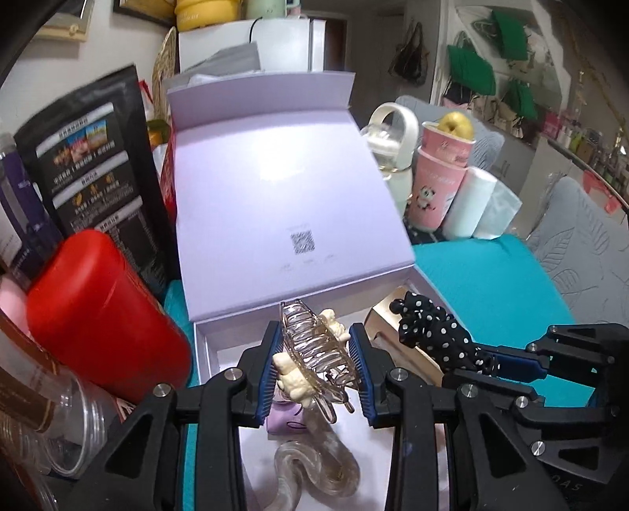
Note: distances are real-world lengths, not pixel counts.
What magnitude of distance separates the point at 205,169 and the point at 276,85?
0.422 feet

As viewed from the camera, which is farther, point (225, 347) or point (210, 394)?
point (225, 347)

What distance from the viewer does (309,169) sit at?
0.24 metres

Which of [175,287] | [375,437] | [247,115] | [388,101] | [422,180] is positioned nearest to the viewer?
[375,437]

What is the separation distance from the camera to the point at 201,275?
7.46 inches

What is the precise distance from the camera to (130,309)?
5.04 inches

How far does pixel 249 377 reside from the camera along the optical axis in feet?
0.25

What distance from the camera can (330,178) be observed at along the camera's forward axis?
0.779 feet

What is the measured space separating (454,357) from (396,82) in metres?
2.60

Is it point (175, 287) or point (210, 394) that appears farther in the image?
point (175, 287)

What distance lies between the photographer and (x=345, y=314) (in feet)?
0.82

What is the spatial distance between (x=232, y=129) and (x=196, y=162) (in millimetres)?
60

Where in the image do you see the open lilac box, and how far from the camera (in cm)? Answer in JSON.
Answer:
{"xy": [282, 189], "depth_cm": 22.4}

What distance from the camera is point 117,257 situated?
0.13 meters

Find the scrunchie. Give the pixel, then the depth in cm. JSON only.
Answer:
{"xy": [436, 334], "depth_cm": 10.9}

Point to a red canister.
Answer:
[102,313]

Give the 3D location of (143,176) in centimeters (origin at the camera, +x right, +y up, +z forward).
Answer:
(-16.4, 8.6, 17.9)

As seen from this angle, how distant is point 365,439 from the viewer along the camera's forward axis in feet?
0.54

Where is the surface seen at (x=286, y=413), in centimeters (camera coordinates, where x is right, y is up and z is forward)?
(-2.2, -11.9, 16.8)

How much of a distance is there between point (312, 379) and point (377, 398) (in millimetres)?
27

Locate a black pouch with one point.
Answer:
(93, 180)
